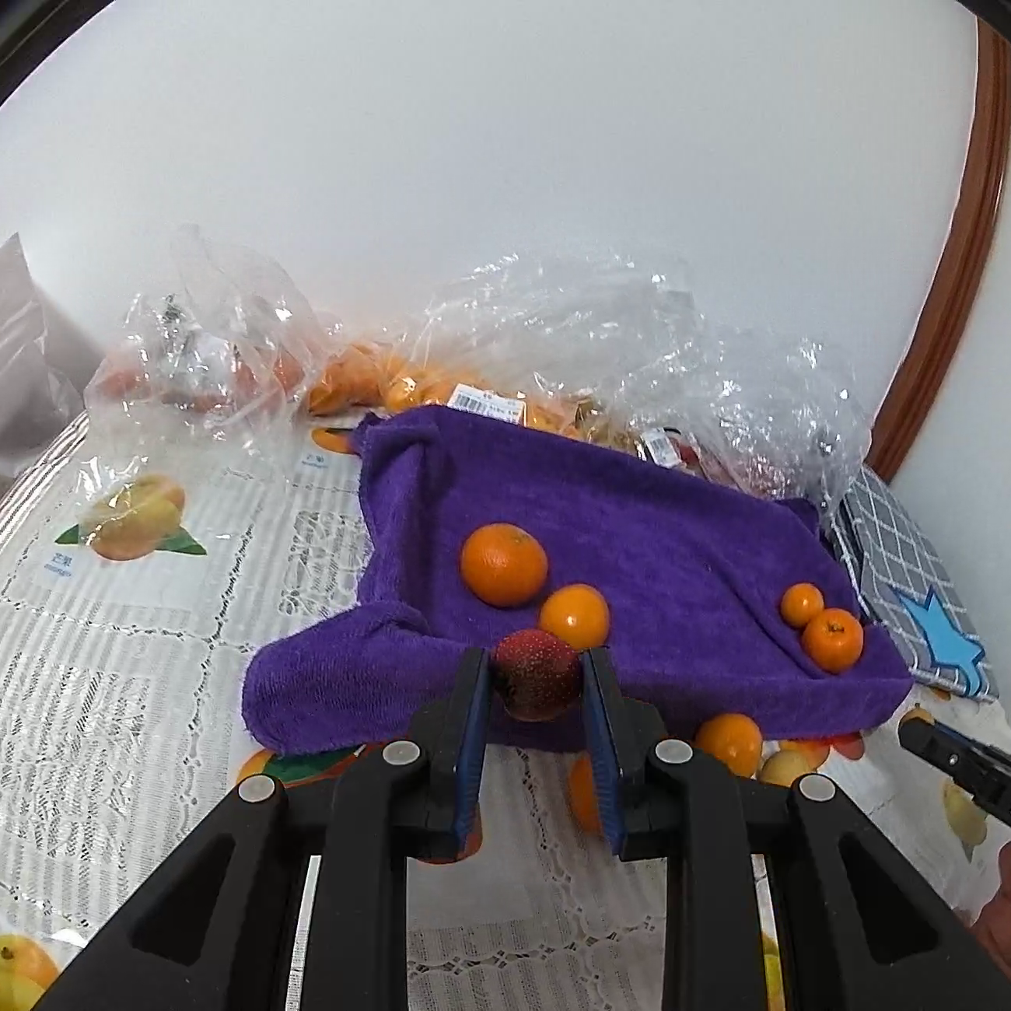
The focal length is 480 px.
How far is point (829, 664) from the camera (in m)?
0.252
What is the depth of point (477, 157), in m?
0.319
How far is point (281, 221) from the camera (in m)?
0.309
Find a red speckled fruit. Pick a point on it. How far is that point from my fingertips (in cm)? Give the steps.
Where the fingertips would meet: pixel (533, 664), depth ~ 13.1 cm
Red speckled fruit: pixel (535, 676), depth ~ 11.5 cm
Ahead = object depth - fingertip depth = 11.5 - 13.1 = -1.6 cm
Right of the fingertips ~ 0.0 cm
Down from the fingertips ~ -0.1 cm
Total distance = sqrt(ahead**2 + right**2 + down**2) = sqrt((-1.6)**2 + 0.0**2 + (-0.1)**2) = 1.6 cm
